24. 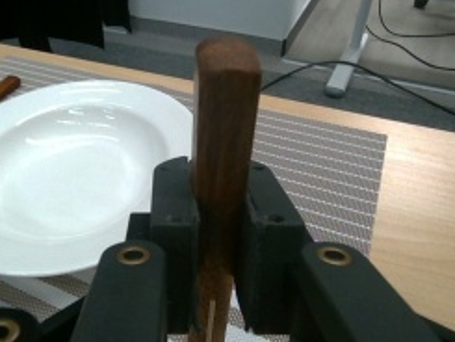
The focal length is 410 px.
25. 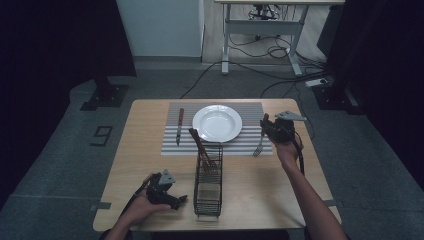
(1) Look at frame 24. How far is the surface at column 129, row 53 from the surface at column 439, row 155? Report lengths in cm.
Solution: 170.0 centimeters
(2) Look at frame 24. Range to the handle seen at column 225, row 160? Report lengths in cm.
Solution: 7.9 centimeters
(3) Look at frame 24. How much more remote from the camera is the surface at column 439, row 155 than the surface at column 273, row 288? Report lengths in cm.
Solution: 28.3 centimeters
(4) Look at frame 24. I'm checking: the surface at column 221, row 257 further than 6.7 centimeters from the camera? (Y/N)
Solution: Y
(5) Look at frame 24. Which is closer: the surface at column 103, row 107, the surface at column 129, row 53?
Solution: the surface at column 103, row 107
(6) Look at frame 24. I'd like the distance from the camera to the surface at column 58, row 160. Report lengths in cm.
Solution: 33.1 centimeters
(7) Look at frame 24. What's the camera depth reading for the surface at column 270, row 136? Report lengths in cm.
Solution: 37.4 centimeters
